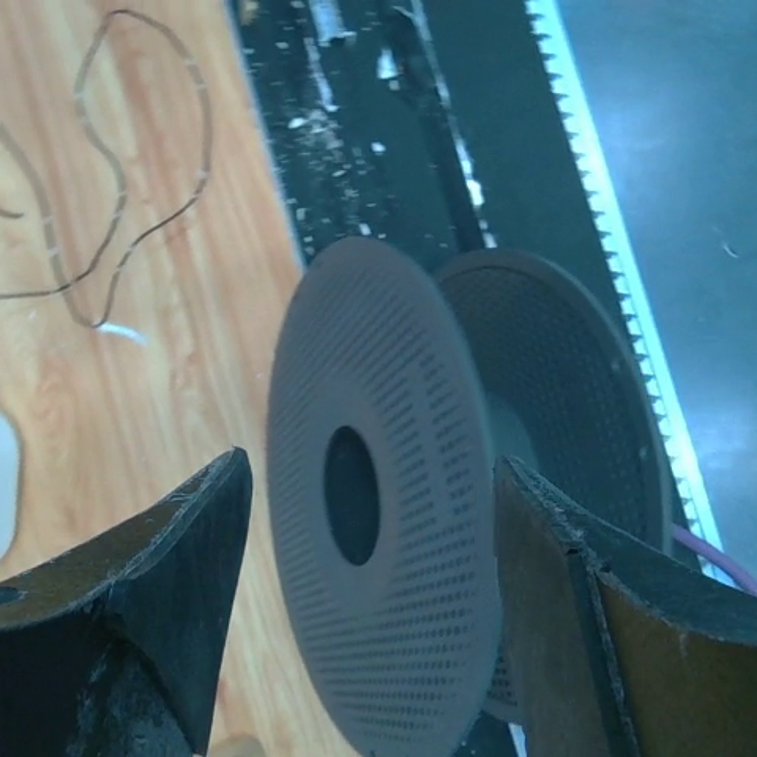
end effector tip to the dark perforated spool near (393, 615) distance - 5 inches
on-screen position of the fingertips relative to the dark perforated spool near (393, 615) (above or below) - above
